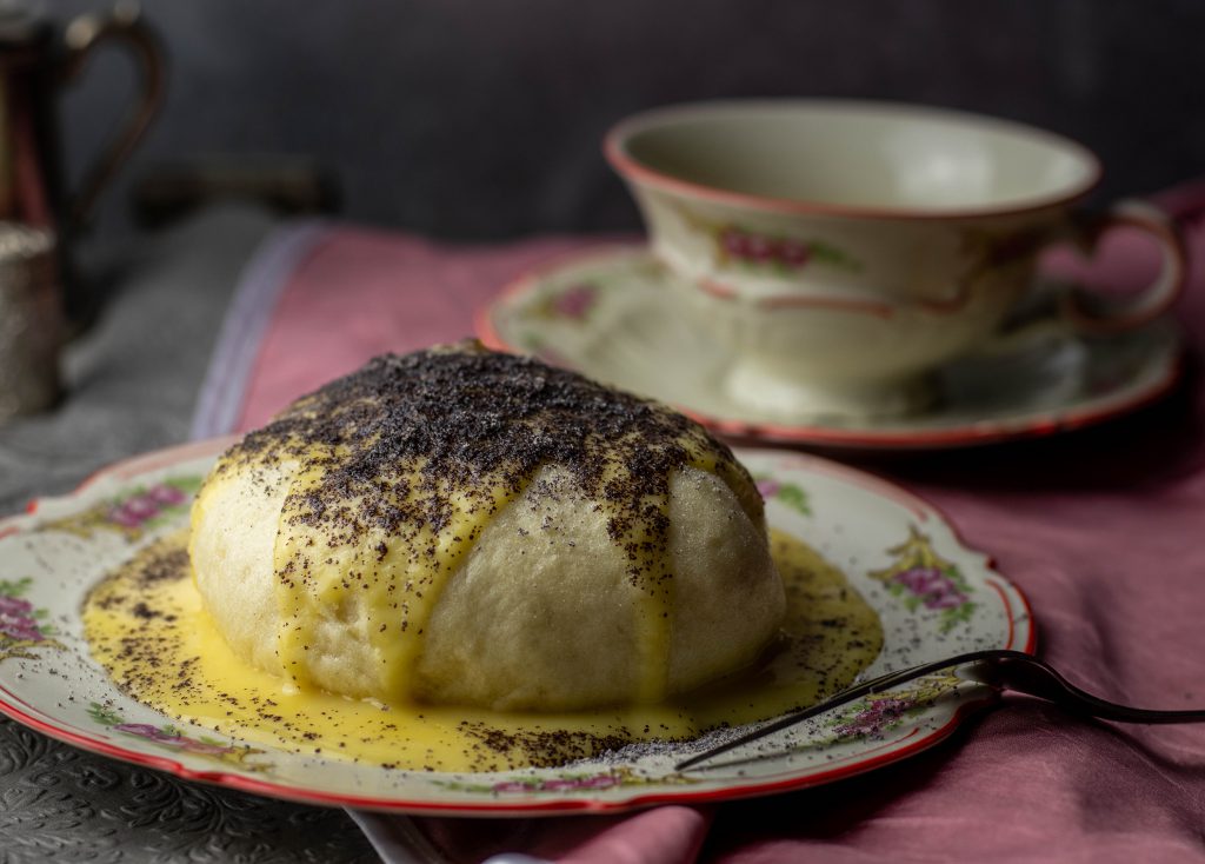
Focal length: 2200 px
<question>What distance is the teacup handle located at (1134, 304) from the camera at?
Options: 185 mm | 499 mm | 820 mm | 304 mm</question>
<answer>499 mm</answer>
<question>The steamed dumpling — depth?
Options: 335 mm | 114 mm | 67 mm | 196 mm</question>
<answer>335 mm</answer>
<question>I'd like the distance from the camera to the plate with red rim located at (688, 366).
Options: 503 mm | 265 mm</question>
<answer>503 mm</answer>
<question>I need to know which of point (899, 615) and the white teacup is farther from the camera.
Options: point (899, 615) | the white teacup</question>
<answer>the white teacup</answer>
